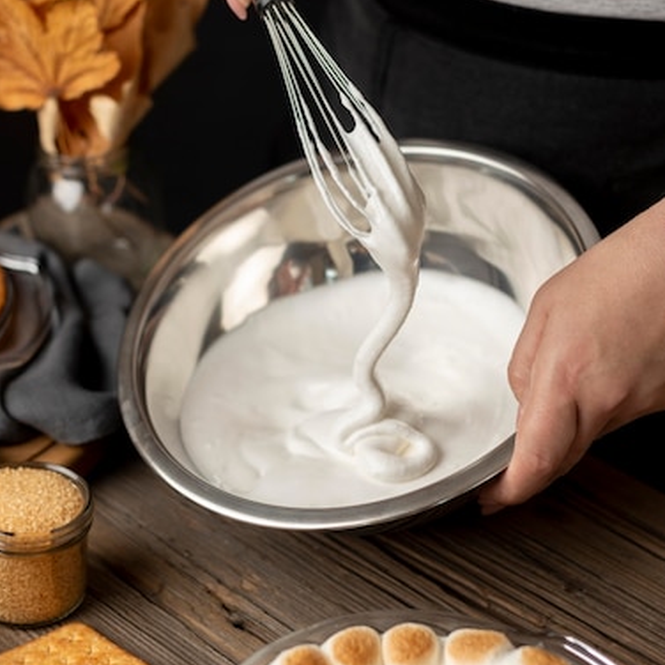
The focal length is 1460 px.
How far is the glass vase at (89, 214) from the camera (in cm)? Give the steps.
Edges: (30, 233), (168, 234)
Actual size ≈ 13.5 cm
Size in pixels = √((168 − 30)² + (234 − 233)²) = 138 px
Depth = focal length × actual size ÷ size in pixels = 1460 × 13.5 ÷ 138 = 142.8 cm
